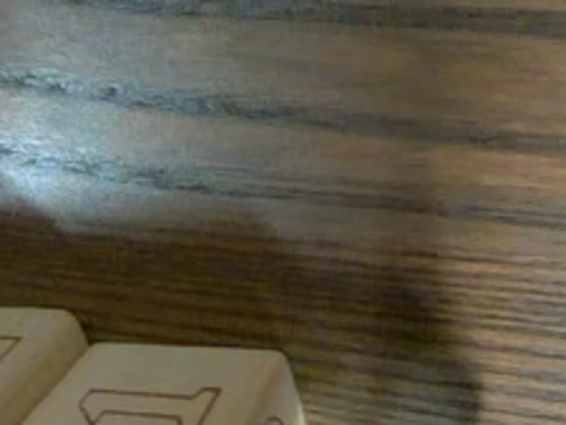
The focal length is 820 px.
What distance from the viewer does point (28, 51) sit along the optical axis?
0.10m

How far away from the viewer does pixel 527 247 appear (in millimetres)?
86

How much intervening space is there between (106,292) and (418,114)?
5.1 cm

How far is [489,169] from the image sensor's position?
8.3cm

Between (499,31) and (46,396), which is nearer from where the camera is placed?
(499,31)

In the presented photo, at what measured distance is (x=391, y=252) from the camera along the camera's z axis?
92 mm

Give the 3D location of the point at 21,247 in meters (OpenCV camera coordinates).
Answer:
(-0.035, 0.005, 0.113)

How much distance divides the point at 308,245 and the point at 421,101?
2.3 cm

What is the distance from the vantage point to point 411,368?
99 mm

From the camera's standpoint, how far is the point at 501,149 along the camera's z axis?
0.266 feet

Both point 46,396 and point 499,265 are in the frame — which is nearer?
point 499,265

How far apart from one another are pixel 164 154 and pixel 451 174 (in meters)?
0.03

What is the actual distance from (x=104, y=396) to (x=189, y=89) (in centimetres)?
4.3

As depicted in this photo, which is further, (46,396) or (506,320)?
(46,396)

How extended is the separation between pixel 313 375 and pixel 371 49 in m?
0.04

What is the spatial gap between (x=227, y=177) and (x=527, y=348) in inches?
1.56

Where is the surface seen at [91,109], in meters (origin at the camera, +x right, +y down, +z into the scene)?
(-0.022, -0.012, 0.097)

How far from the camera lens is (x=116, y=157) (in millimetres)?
99

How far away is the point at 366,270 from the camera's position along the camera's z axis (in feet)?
0.31

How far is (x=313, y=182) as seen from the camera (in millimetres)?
91

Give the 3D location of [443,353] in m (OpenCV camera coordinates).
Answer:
(0.019, 0.017, 0.096)
